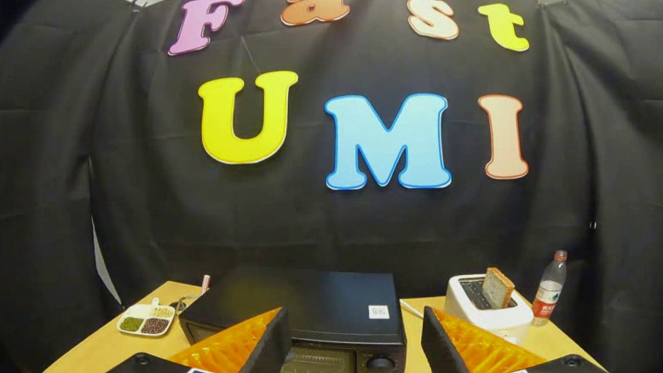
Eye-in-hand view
* **greater camera distance (the black toaster oven located at [314, 331], the plastic bottle located at [550, 289]):** plastic bottle
* **greater camera distance (the white toaster located at [487, 306], the surface at [466, 57]):** surface at [466, 57]
* **greater camera distance (the surface at [370, 350], the surface at [227, 210]):** surface at [227, 210]
* **greater camera distance (the surface at [401, 294], the surface at [543, 298]):** surface at [401, 294]
* **depth reading for the surface at [394, 211] (m):** 0.794
* **the surface at [373, 63] range from camera (m):** 0.797
* **Euclidean distance the black toaster oven located at [314, 331] to the plastic bottle located at [550, 289] (m):** 0.530
* **line length the white toaster located at [487, 306] to the surface at [394, 211] (m):** 0.443
